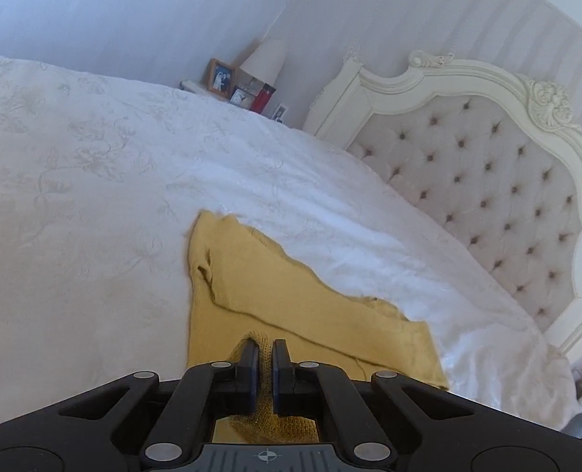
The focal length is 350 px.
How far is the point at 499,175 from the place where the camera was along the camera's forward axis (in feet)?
4.492

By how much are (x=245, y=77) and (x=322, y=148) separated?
2.371 ft

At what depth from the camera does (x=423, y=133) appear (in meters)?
1.496

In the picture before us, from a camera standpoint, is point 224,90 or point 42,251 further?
point 224,90

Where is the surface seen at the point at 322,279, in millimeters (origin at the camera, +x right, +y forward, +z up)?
(48, 531, -65)

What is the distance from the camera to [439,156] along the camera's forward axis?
4.845ft

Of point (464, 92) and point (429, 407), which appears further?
point (464, 92)

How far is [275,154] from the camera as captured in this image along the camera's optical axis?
86.1cm

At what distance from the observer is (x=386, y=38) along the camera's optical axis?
153.9cm

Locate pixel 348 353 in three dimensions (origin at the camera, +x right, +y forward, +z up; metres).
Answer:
(0.068, 0.396, -0.137)

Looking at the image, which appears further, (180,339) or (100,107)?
(100,107)

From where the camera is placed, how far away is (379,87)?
1555 mm

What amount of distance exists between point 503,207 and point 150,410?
164.0 centimetres

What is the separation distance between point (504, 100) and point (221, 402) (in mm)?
1711

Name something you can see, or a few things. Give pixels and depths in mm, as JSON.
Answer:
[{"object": "bedside lamp", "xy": [266, 57], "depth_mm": 1655}, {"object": "white embroidered bedspread", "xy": [33, 164], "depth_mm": 312}, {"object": "tufted headboard", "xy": [484, 178], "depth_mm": 1400}]

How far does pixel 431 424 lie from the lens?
0.066 meters

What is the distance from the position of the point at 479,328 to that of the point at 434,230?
0.498m

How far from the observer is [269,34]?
1.785 m
